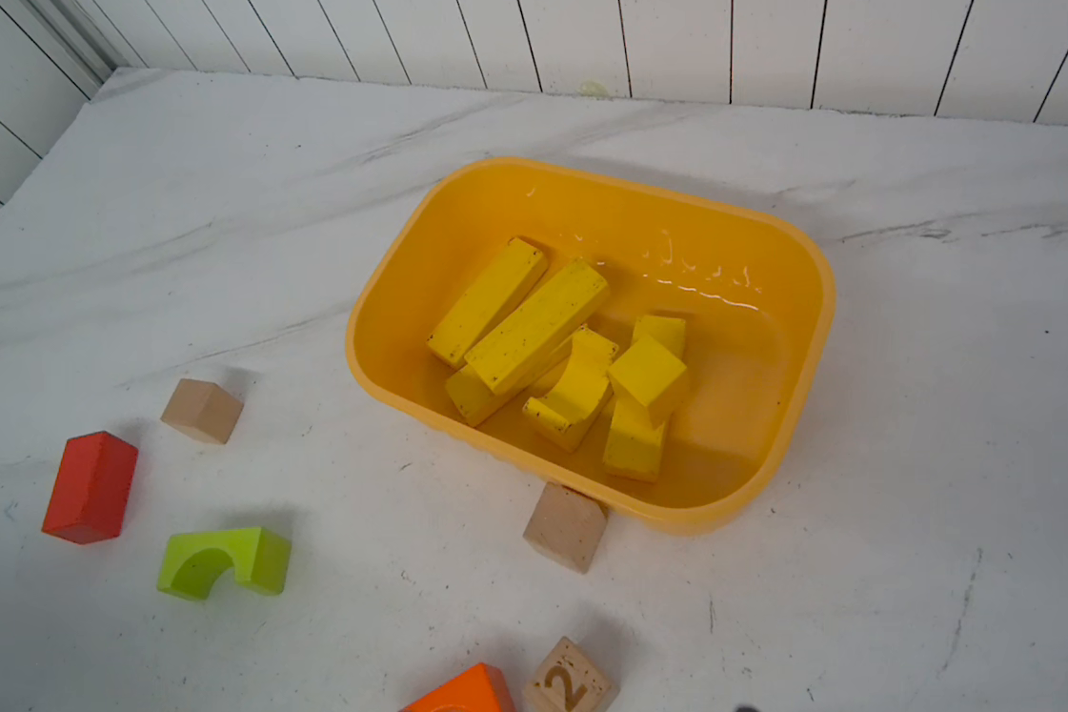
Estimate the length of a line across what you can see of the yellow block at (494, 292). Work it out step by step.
Actual span ≈ 9.2 cm
Edges: (438, 356), (535, 248)
Apparent span = √((535 - 438)² + (356 - 248)²) = 145 px
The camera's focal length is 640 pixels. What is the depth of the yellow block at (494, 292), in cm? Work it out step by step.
Distance from the camera = focal length · actual span / apparent span = 640 · 9.2 / 145 = 40.6 cm
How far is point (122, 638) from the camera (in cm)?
37.9
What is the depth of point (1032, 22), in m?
0.366
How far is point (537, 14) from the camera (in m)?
0.475
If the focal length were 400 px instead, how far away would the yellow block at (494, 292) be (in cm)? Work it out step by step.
Distance from the camera = focal length · actual span / apparent span = 400 · 9.2 / 145 = 25.4 cm
